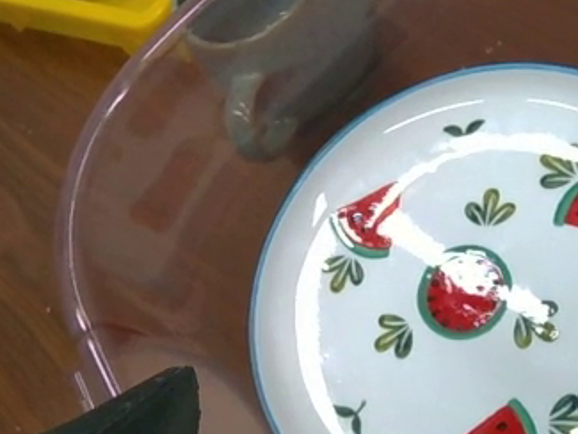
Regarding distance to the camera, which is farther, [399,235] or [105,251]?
[399,235]

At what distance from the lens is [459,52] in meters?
0.420

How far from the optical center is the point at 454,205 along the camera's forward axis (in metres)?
0.306

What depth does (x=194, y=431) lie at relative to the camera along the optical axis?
0.147 m

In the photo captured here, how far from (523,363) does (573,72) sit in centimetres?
12.7

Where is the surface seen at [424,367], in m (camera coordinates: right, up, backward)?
(0.056, -0.062, -0.282)

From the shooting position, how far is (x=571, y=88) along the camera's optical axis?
291 millimetres

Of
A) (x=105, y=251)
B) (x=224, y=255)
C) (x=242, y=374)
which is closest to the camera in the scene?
(x=105, y=251)

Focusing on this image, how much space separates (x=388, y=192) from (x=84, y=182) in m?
0.131

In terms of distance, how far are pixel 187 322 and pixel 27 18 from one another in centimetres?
28.1

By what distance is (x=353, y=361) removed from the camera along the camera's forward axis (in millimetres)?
300

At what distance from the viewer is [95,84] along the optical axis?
0.550 meters

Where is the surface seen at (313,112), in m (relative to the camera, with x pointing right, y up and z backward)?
(0.015, 0.058, -0.409)

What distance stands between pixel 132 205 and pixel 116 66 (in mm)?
275

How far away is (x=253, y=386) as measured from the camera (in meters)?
0.394

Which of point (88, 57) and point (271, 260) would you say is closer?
point (271, 260)

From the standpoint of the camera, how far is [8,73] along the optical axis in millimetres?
599

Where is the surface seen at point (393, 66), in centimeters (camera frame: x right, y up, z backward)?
(6.5, 9.2, -43.7)

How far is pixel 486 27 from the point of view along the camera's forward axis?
0.418 m

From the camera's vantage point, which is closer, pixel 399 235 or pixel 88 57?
pixel 399 235

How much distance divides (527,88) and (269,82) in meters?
0.116

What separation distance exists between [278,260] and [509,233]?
109mm

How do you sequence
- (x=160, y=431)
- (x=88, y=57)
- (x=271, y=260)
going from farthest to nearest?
(x=88, y=57) > (x=271, y=260) > (x=160, y=431)
